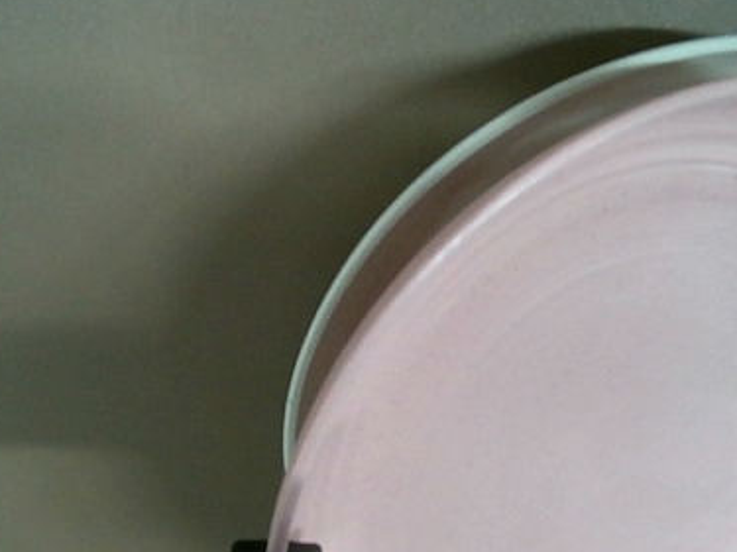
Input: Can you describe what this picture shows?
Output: A pale pink plate sits over another round dish with a pale green rim, above a plain grayish surface, with dark gripper tips at the bottom edge.
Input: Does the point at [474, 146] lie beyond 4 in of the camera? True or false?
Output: true
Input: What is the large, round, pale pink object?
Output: It is a plate.
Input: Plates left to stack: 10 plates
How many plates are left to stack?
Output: There are 10 plates left to stack.
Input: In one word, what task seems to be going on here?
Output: Stacking
